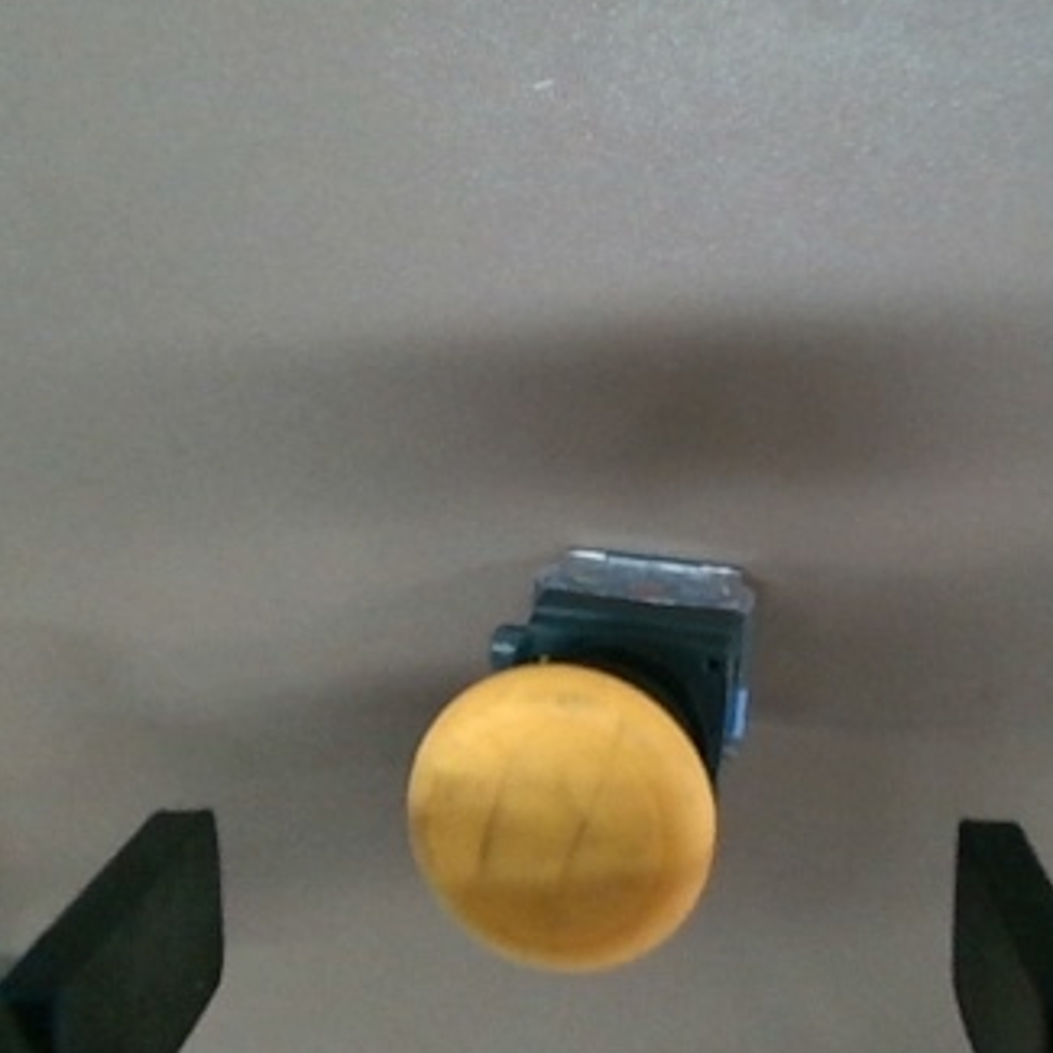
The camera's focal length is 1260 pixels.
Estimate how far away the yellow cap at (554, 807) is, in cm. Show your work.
Actual size ≈ 3.9 cm
Edge pixels: (451, 704), (676, 929)
Size in pixels = √((676 − 451)² + (929 − 704)²) = 318 px
Depth = focal length × actual size ÷ size in pixels = 1260 × 3.9 ÷ 318 = 15.5 cm
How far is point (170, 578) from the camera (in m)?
0.234
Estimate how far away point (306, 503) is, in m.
0.230
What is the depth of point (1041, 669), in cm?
22.8
